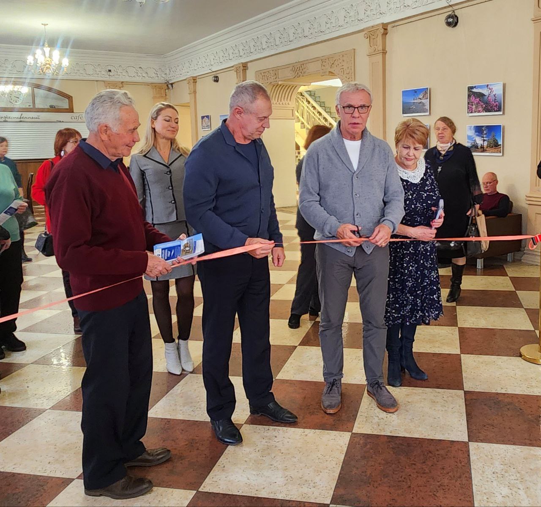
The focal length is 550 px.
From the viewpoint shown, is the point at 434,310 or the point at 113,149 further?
the point at 434,310

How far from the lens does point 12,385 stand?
3.50 metres

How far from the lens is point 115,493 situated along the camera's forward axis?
221 centimetres

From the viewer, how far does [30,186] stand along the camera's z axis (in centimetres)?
1067

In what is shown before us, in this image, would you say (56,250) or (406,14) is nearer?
(56,250)

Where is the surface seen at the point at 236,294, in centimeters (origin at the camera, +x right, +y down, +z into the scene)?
(-17, 20, 264)

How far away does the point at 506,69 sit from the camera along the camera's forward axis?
22.1 ft

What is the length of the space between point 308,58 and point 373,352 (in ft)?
28.3

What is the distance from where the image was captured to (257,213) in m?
2.67

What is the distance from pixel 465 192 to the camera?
16.0ft

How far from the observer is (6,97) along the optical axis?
14812mm

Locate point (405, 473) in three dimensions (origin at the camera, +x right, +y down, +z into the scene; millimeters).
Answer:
(578, 941, 2334)

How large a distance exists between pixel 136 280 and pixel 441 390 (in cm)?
190

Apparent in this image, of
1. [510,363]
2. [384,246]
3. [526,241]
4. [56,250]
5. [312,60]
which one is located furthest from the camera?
[312,60]

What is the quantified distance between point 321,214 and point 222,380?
96cm

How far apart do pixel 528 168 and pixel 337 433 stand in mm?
5198

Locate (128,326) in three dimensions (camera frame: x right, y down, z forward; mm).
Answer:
(-578, 296, 2223)

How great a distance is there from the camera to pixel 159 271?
2.17 meters

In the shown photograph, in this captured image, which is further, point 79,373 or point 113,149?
point 79,373

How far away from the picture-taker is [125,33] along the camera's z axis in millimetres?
12617

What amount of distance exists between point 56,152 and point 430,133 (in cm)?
543

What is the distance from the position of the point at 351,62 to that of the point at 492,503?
27.2 ft

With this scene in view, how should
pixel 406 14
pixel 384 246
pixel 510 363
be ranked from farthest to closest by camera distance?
pixel 406 14
pixel 510 363
pixel 384 246
